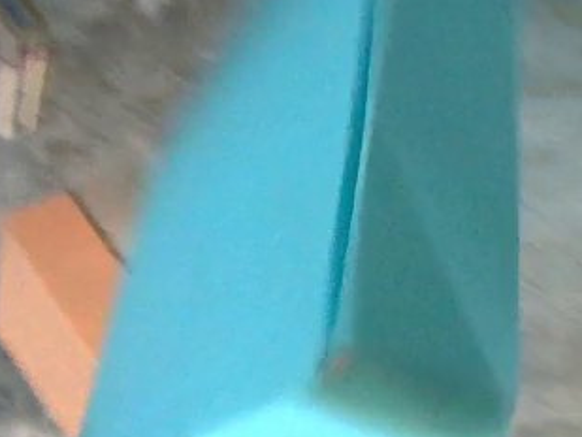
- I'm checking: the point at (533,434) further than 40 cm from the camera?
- No
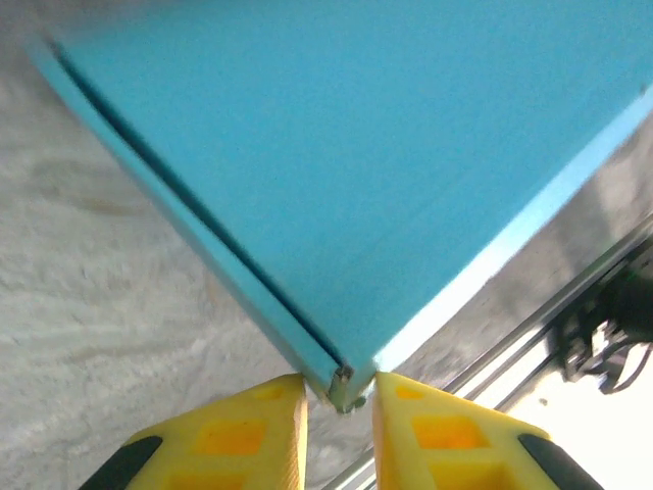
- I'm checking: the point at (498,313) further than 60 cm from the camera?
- No
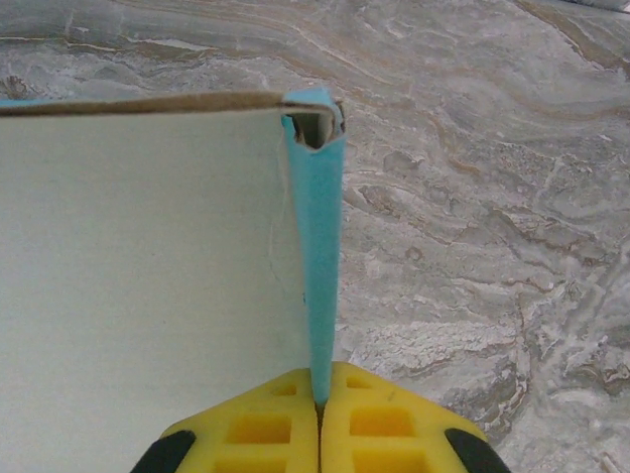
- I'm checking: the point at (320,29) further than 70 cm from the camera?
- No
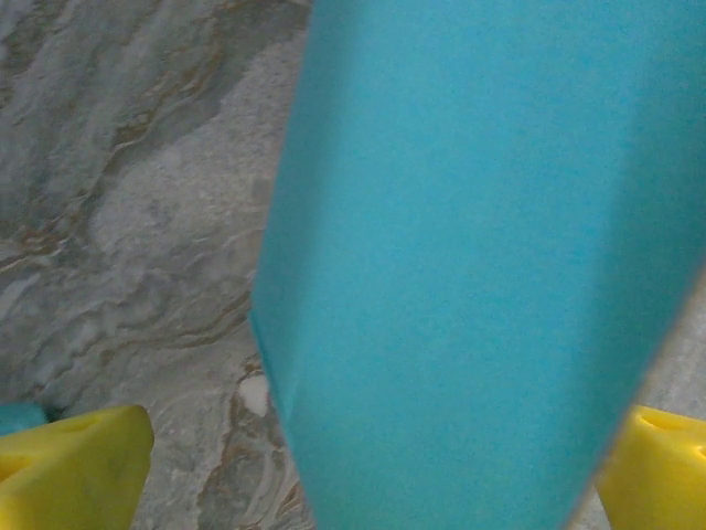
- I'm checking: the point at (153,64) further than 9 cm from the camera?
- Yes
